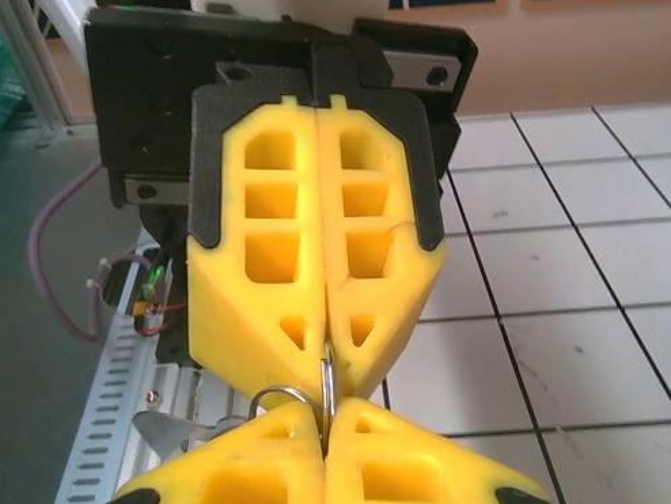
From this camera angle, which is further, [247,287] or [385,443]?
[247,287]

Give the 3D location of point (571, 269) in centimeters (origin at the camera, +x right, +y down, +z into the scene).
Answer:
(20.7, 1.5, 48.1)

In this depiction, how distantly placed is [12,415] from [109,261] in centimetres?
15.8

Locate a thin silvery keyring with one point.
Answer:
[325, 383]

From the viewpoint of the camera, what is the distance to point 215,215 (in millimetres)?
99

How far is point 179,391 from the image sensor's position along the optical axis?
0.409m

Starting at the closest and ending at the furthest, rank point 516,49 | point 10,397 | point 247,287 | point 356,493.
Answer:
1. point 356,493
2. point 247,287
3. point 10,397
4. point 516,49

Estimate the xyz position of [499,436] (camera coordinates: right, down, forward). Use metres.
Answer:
(0.112, 0.126, 0.375)

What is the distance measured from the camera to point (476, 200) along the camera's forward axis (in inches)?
21.78

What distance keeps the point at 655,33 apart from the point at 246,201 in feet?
2.484

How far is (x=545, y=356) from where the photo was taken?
41.9 cm

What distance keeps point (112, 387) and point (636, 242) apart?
1.549 ft

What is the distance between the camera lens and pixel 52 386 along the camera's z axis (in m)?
0.417

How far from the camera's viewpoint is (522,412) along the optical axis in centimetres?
38.7

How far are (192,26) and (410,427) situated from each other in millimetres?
97

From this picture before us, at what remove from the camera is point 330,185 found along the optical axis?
4.24 inches

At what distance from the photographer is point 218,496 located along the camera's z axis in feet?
0.235
